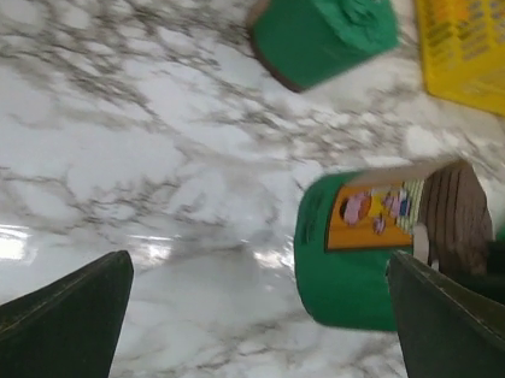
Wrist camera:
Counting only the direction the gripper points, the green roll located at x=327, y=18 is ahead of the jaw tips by 0.304 metres.
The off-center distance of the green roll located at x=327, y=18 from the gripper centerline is 0.049 metres right.
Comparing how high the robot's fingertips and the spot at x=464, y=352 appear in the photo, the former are higher.
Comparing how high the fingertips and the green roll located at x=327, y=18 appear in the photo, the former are lower.
